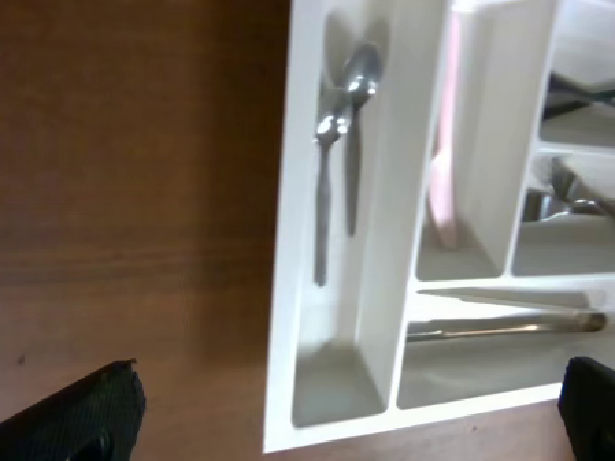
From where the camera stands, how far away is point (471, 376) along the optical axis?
357 millimetres

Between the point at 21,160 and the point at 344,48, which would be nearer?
the point at 21,160

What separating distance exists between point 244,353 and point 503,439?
0.292 m

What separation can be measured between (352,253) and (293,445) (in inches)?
5.33

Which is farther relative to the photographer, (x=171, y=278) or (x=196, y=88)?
(x=171, y=278)

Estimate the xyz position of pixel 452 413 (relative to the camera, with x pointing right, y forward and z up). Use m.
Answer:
(0.111, 0.331, -0.141)

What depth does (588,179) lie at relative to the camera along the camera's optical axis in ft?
1.231

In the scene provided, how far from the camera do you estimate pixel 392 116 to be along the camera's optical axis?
0.293m

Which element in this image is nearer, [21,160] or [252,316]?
[21,160]

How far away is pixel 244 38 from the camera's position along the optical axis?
0.896ft

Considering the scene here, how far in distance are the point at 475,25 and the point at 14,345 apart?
36.7cm

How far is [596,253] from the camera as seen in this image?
1.234ft

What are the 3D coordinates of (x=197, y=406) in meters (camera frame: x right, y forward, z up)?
(-0.078, 0.329, -0.127)

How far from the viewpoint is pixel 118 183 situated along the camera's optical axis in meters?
0.277

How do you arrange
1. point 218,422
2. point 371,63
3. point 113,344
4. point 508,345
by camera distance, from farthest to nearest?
point 508,345 > point 218,422 > point 113,344 > point 371,63

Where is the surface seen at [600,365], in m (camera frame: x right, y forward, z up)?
(0.056, 0.080, -0.026)

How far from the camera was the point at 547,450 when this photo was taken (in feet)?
1.495

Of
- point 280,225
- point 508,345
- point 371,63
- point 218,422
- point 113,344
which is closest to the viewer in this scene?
point 280,225

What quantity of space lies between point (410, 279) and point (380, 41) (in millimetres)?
160

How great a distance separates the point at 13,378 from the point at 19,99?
0.548 feet

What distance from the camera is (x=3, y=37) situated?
0.244 meters

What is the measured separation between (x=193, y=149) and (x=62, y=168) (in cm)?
7.2

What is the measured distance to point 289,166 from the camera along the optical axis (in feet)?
0.822
